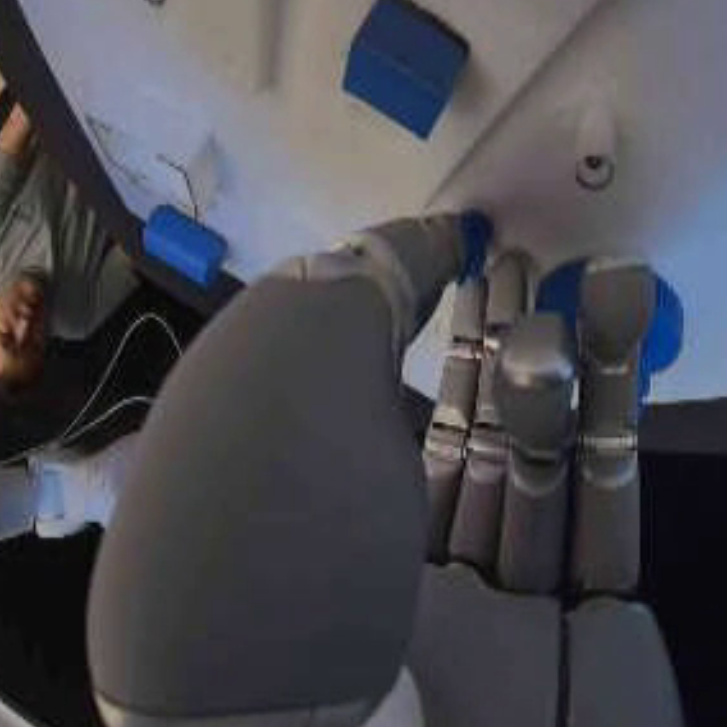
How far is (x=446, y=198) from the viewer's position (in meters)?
0.12

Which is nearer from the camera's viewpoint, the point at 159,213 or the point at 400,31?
the point at 400,31

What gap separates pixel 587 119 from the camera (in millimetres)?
66

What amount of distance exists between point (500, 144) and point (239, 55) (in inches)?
3.29

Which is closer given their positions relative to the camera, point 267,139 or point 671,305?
point 671,305

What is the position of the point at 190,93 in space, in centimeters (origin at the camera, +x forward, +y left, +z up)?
(11.3, 7.0, 8.7)

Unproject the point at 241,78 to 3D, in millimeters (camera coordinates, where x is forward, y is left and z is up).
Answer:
(96, 41, 76)

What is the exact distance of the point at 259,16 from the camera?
0.243 ft

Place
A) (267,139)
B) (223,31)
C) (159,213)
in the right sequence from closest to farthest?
(223,31) < (267,139) < (159,213)

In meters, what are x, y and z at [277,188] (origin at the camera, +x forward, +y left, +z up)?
(0.154, 0.041, 0.067)

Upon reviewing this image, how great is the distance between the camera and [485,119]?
0.246 feet

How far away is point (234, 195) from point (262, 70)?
0.307 ft

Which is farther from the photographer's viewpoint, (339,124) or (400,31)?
(339,124)

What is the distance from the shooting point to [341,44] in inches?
3.10

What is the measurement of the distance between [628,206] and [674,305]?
3.9 cm

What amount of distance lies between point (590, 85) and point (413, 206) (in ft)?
0.24

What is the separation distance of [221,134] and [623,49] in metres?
0.15

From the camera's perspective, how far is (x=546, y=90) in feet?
0.22

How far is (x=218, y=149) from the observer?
0.14m

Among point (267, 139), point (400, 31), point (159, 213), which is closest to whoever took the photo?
point (400, 31)

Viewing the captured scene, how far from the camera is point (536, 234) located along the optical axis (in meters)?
0.11

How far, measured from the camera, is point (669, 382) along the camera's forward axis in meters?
0.14
